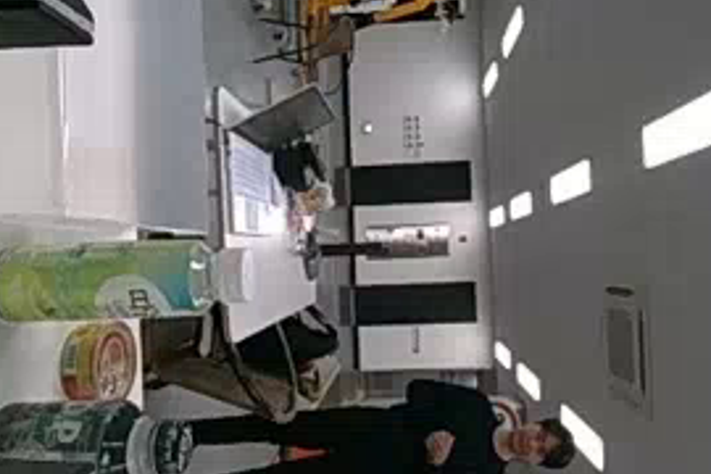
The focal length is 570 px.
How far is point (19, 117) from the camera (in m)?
0.338
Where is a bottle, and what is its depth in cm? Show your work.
Location: (122, 280)
Endpoints: (120, 242), (123, 318)
Span in pixels = √((123 - 120)² + (318 - 242)²) = 76 px
Real span ≈ 5.3 cm
Distance = focal length · real span / span in pixels = 570 · 5.3 / 76 = 39.8 cm
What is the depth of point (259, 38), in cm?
469.2
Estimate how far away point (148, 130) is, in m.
0.626
